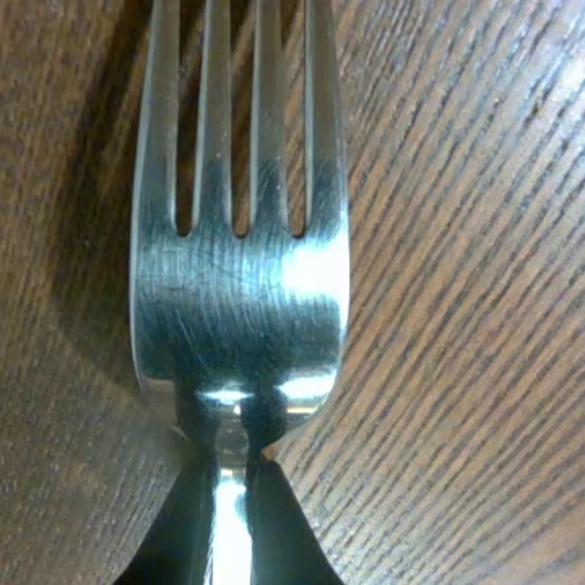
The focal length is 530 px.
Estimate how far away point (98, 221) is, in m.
0.076
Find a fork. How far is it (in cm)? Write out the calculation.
Location: (239, 299)
Endpoints: (130, 291), (348, 291)
Apparent size = 348 − 130 = 218 px
Real size ≈ 2.9 cm
Depth = focal length × real size ÷ apparent size = 530 × 2.9 ÷ 218 = 7.1 cm
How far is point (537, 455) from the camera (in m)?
0.097
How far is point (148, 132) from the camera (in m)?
0.066
